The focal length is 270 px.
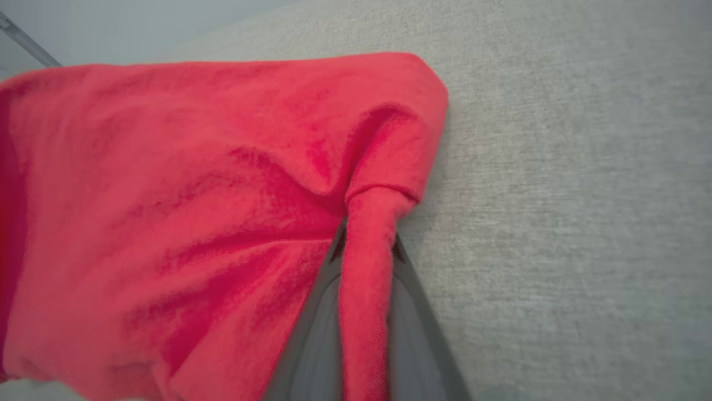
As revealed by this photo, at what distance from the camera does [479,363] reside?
7.4 cm

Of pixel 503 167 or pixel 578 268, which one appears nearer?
pixel 578 268

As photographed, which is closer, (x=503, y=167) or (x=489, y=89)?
(x=503, y=167)

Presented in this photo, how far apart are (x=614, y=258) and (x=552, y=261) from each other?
16 mm

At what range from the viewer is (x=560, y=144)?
3.83 inches

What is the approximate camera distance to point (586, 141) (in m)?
0.095

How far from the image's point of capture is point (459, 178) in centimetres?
10.3

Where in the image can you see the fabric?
[167,195]

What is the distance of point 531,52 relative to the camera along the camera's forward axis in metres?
0.126

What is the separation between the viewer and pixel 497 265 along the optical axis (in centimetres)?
8.5

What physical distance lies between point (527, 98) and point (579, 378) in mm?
100

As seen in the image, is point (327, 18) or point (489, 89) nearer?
point (489, 89)

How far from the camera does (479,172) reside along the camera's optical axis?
10.2cm

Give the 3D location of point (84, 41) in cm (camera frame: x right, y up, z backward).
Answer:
(-75.6, 44.3, -72.4)

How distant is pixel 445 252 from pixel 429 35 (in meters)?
0.132

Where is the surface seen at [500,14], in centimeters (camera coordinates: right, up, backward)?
(8.2, 10.4, -15.0)

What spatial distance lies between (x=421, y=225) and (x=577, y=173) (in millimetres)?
55

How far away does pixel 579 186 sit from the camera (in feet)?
0.290
